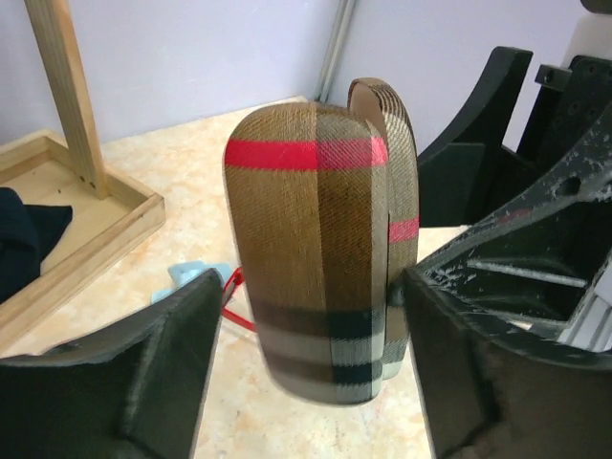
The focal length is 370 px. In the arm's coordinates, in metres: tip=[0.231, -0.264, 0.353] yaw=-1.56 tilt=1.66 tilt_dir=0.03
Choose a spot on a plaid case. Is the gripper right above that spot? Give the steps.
Plaid case: pixel (307, 163)
Where the gripper would land: (313, 278)
Offset right in the image ≈ -0.012 m
Offset up in the image ≈ 0.008 m
Image right, in the arm's axes = (cos(yaw), sin(yaw)) = (cos(-1.56), sin(-1.56)) = (0.011, -1.000)
Image up, in the arm's axes = (-sin(yaw), cos(yaw)) = (1.000, 0.011)
Move = offset right × image right + offset up × image up = -0.012 × (0.011, -1.000) + 0.008 × (1.000, 0.011) = (0.008, 0.012) m
Goal = tip + move = (0.231, -0.264) + (0.008, 0.012) = (0.239, -0.252) m
Distance to move = √(0.008² + 0.012²) = 0.014 m
Lined up (within 0.02 m)? 0.014 < 0.02, so yes
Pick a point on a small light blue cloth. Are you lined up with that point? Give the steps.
Small light blue cloth: pixel (184, 273)
Where the gripper would land: (313, 278)
Offset right in the image ≈ -0.113 m
Offset up in the image ≈ 0.224 m
Image right, in the arm's axes = (cos(yaw), sin(yaw)) = (cos(-1.56), sin(-1.56)) = (0.011, -1.000)
Image up, in the arm's axes = (-sin(yaw), cos(yaw)) = (1.000, 0.011)
Move = offset right × image right + offset up × image up = -0.113 × (0.011, -1.000) + 0.224 × (1.000, 0.011) = (0.223, 0.115) m
Goal = tip + move = (0.231, -0.264) + (0.223, 0.115) = (0.454, -0.149) m
Distance to move = √(0.223² + 0.115²) = 0.251 m
Lined up (within 0.02 m)? 0.251 ≥ 0.02, so no
